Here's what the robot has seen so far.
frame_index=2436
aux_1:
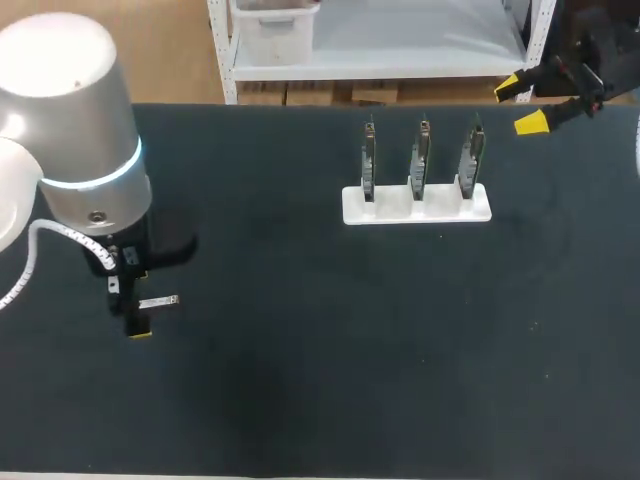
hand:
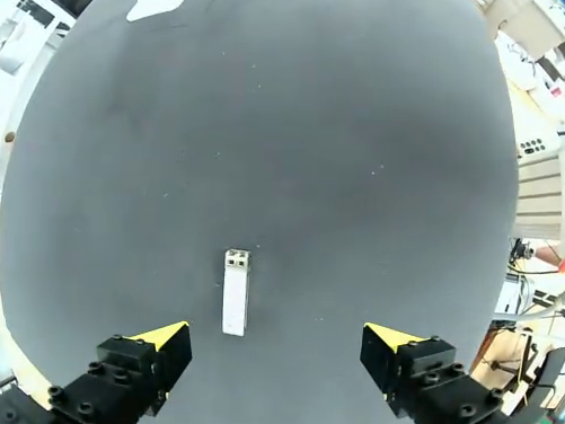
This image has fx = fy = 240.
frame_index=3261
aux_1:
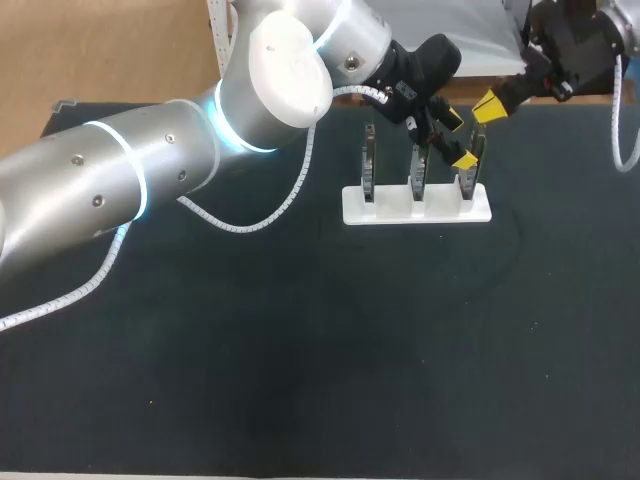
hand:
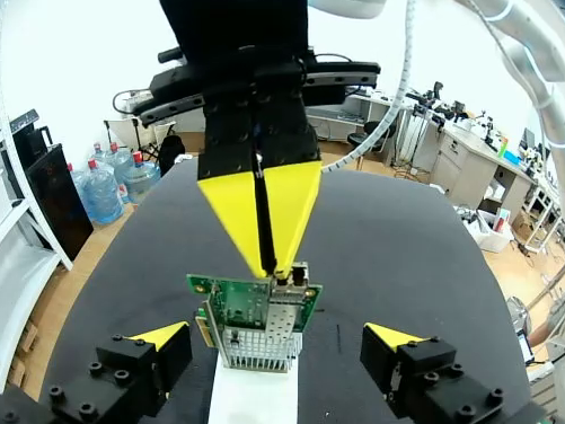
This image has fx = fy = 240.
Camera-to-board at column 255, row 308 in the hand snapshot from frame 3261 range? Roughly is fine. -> ~113mm
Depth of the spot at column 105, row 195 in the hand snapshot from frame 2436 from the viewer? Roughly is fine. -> ~157mm
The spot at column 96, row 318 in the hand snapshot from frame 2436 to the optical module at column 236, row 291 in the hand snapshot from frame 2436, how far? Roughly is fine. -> ~145mm
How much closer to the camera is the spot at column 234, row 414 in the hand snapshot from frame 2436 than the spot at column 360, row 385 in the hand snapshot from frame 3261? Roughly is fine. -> 50mm
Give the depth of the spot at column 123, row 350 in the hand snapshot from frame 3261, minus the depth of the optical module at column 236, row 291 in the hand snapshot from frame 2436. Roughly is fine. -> -83mm
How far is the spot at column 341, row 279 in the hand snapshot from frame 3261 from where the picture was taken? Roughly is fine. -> ~296mm
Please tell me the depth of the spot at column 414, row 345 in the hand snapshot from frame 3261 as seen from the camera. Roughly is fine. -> ~69mm
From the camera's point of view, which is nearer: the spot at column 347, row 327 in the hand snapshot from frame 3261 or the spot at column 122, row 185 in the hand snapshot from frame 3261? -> The spot at column 347, row 327 in the hand snapshot from frame 3261
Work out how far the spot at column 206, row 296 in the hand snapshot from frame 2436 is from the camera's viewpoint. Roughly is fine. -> ~145mm
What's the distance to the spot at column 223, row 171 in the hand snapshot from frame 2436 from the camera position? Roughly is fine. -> ~153mm
